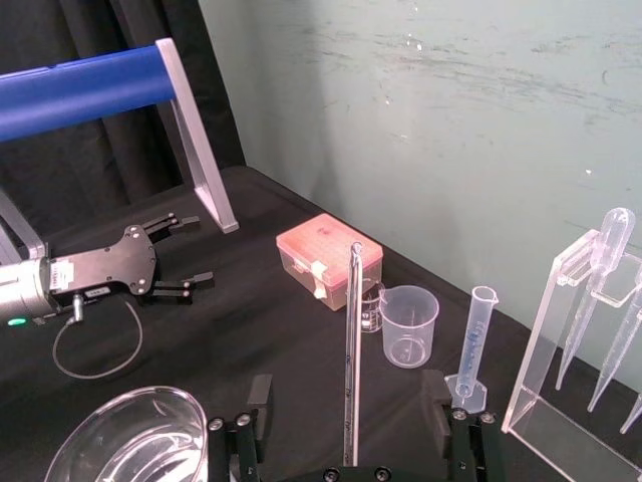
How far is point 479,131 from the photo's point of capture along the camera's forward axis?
666mm

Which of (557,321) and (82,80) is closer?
(557,321)

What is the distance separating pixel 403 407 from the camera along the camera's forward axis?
36.8 centimetres

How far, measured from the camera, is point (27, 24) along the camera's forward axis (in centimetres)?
91.1

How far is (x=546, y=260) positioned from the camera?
2.221 feet

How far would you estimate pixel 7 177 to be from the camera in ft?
3.390

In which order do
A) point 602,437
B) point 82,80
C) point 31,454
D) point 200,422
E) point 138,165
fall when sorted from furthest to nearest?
point 138,165 → point 82,80 → point 31,454 → point 602,437 → point 200,422

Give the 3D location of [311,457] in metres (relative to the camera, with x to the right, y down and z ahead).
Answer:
(-0.012, 0.182, 0.341)

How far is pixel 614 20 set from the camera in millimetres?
458

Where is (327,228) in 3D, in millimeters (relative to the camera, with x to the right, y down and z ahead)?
(3, -25, 524)

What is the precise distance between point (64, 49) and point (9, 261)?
0.682 m

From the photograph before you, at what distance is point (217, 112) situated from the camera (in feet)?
3.010

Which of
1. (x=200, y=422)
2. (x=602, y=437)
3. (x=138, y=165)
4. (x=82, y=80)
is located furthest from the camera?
(x=138, y=165)

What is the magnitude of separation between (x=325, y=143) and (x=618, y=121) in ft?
2.267

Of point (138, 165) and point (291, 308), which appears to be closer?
point (291, 308)

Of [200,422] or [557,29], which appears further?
[557,29]

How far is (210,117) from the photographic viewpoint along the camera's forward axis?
2.995 ft

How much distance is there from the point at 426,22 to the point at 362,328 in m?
0.531

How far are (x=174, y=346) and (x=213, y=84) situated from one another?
65.2 cm

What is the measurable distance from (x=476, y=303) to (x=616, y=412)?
17.9cm

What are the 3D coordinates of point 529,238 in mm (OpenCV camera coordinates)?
(356, -16, 685)

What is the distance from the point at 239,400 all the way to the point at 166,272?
10.25 inches

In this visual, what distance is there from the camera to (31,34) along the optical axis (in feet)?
3.026
